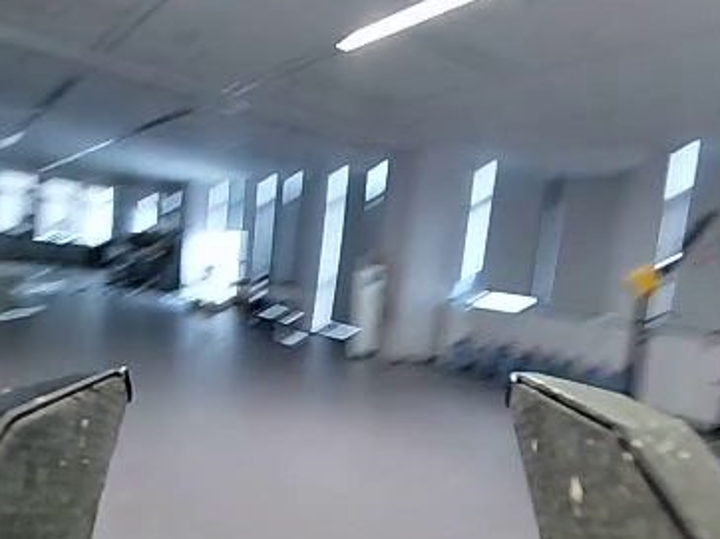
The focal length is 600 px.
The surface at (8, 518) has a depth from the camera of 2.4 inches.
Measured from the camera, the surface at (625, 418) is 2.7 inches away.
In this image, the depth of the surface at (595, 408) is roughly 2.9 inches.
Seen from the camera, of the surface at (551, 508) and the surface at (711, 494) the further one is the surface at (551, 508).
The estimated depth of the surface at (661, 448) from the camera is 2.5 inches.
Seen from the camera, the surface at (22, 392) lies at a depth of 2.9 inches.
The direct distance between the surface at (551, 508) and the surface at (595, 408) works out to 0.7 inches.
